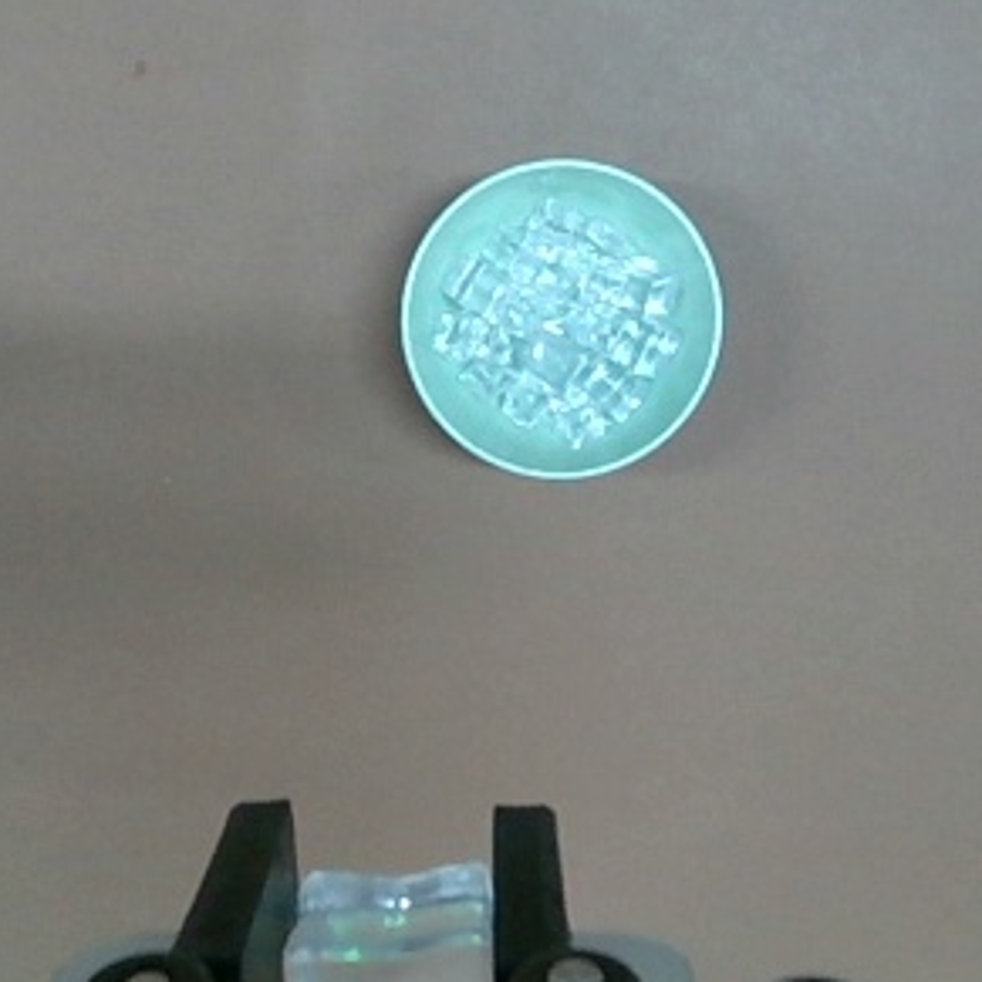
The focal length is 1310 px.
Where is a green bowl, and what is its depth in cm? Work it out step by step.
Pixel: (504, 200)
Endpoints: (403, 318), (720, 318)
Size in the image = 720 - 403 = 317 px
True size ≈ 13.8 cm
Depth = focal length × true size / size in the image = 1310 × 13.8 / 317 = 57.0 cm
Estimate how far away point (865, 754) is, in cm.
64.0
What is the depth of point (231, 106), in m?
0.592
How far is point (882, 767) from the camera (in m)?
0.641
